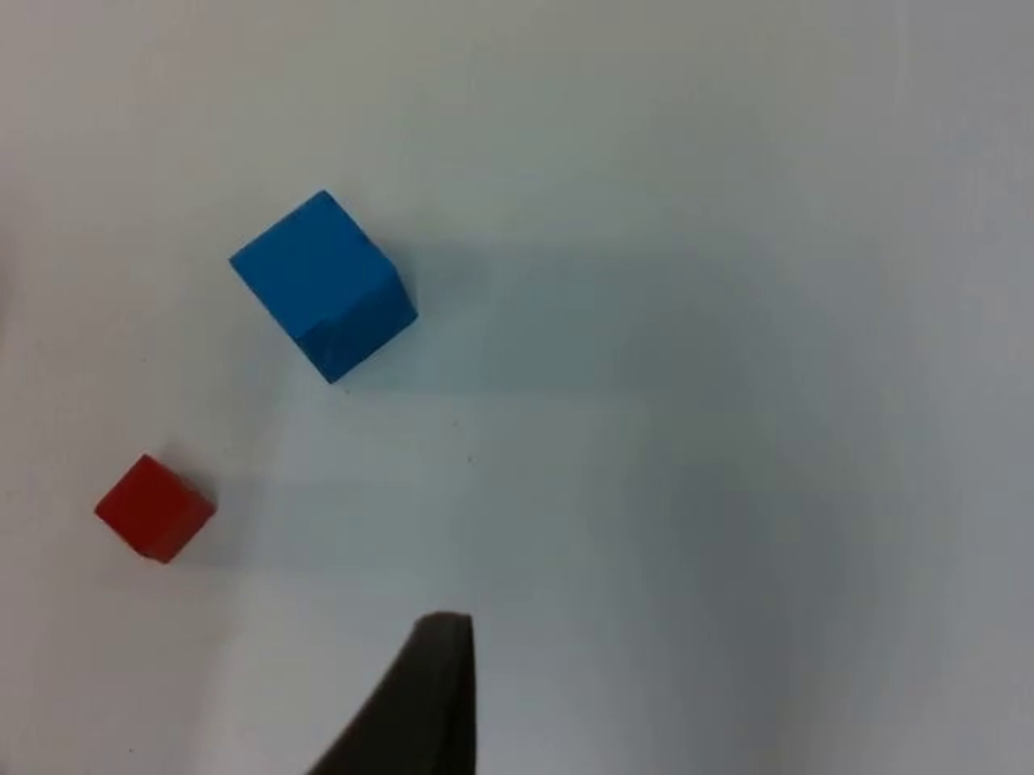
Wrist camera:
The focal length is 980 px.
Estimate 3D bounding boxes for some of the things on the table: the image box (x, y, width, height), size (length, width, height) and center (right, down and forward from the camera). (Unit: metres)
1. red cube: [95, 455, 120, 108], [0.031, 0.031, 0.028], [-0.143, 0.051, 0.398] m
2. blue cube: [231, 191, 186, 192], [0.052, 0.048, 0.050], [-0.078, -0.038, 0.414] m

